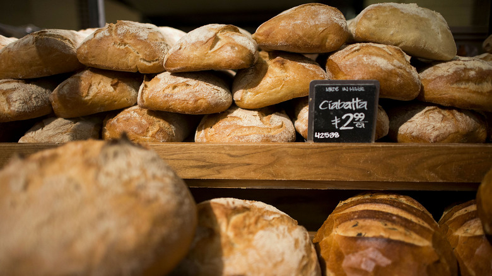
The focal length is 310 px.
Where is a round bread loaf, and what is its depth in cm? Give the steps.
Location: (246, 126)
Endpoints: (197, 127), (293, 125)
Span in the image = sqrt((293 - 197)**2 + (127 - 125)**2) = 96 px
True span ~ 15.2 cm
Depth = focal length * true span / span in the image = 310 * 15.2 / 96 = 49.1 cm
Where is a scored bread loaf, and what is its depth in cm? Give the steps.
Location: (304, 29)
Endpoints: (252, 36), (345, 26)
Span in the image = sqrt((345 - 252)**2 + (36 - 26)**2) = 94 px
True span ~ 14.4 cm
Depth = focal length * true span / span in the image = 310 * 14.4 / 94 = 47.5 cm
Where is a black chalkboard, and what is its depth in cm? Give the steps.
Location: (342, 111)
Endpoints: (308, 120), (377, 101)
Span in the image = sqrt((377 - 308)**2 + (120 - 101)**2) = 72 px
True span ~ 10.1 cm
Depth = focal length * true span / span in the image = 310 * 10.1 / 72 = 43.5 cm
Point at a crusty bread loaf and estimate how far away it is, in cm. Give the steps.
Location: (405, 30)
Endpoints: (355, 17), (453, 41)
Span in the image = sqrt((453 - 355)**2 + (41 - 17)**2) = 101 px
True span ~ 15.9 cm
Depth = focal length * true span / span in the image = 310 * 15.9 / 101 = 48.8 cm
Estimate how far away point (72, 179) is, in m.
0.25
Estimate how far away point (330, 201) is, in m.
0.58
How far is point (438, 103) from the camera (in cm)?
48.3
